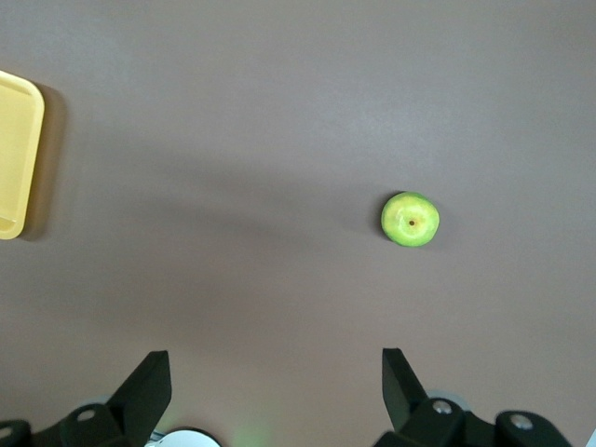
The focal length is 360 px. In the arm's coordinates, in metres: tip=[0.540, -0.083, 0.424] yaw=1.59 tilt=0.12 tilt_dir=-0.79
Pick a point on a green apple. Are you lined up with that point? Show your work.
Green apple: at (411, 216)
Where the gripper would land: (313, 209)
Error right in the picture: about 0.141 m
Error up in the picture: about 0.000 m
Picture right, in the arm's axes = (cos(yaw), sin(yaw)) = (cos(1.59), sin(1.59)) = (-0.019, 1.000)
Picture up, in the arm's axes = (-sin(yaw), cos(yaw)) = (-1.000, -0.019)
Move = error right * picture right + error up * picture up = 0.141 * (-0.019, 1.000) + 0.000 * (-1.000, -0.019) = (-0.003, 0.141) m
Target = tip + move = (0.540, -0.083) + (-0.003, 0.141) = (0.537, 0.058) m
Distance to move = sqrt((-0.003)^2 + 0.141^2) = 0.141 m
Lined up (within 0.02 m)? 0.141 >= 0.02, so no
